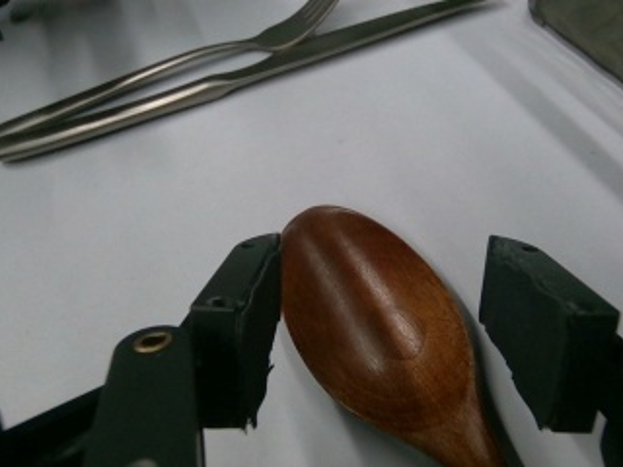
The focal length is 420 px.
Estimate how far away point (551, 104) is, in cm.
14.7
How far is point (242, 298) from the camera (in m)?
0.068
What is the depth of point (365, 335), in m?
0.101
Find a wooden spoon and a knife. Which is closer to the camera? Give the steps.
Wooden spoon: pixel (370, 312), depth ~ 9.2 cm
Knife: pixel (30, 143), depth ~ 18.6 cm
Compare the depths: 9.2 < 18.6
Closer: wooden spoon
